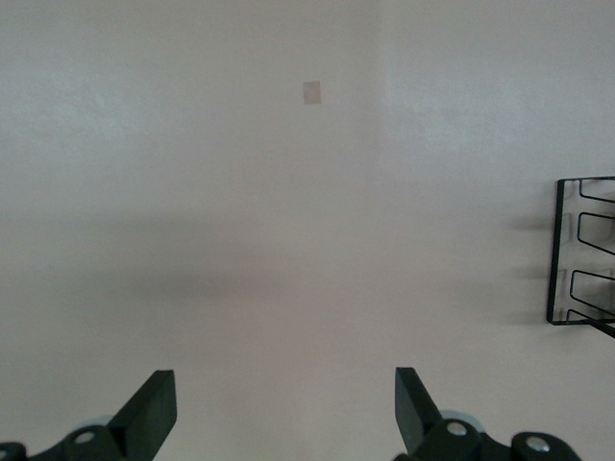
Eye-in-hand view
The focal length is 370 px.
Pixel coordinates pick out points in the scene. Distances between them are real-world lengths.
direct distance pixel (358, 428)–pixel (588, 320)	40 centimetres
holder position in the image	(580, 251)
